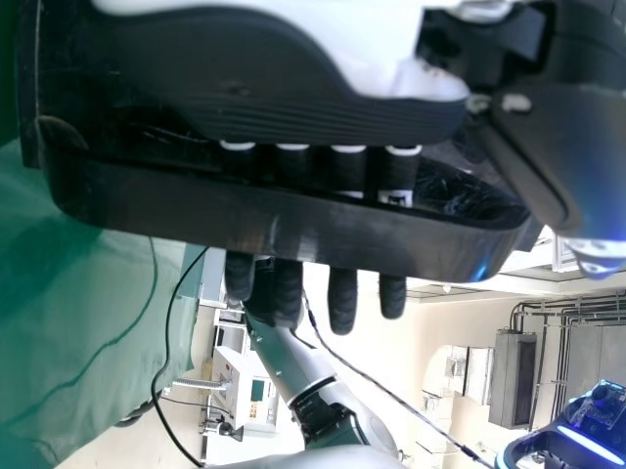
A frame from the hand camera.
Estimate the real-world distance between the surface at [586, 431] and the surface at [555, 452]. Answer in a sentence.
The vector from the surface at [586, 431] to the surface at [555, 452] has a length of 3.1 cm.
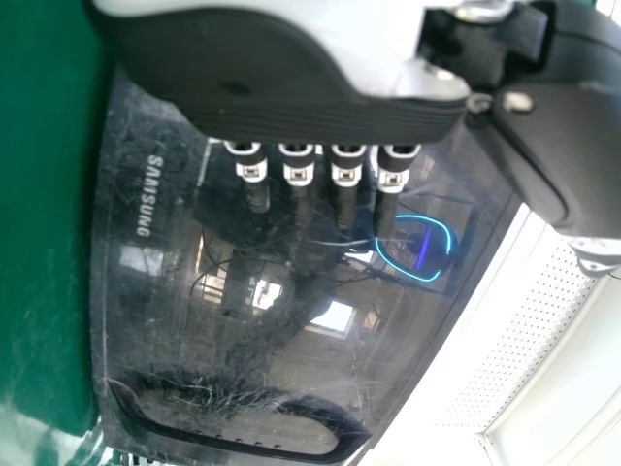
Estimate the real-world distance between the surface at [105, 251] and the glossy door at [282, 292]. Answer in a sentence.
The vector from the surface at [105, 251] to the glossy door at [282, 292] has a length of 11.7 cm.
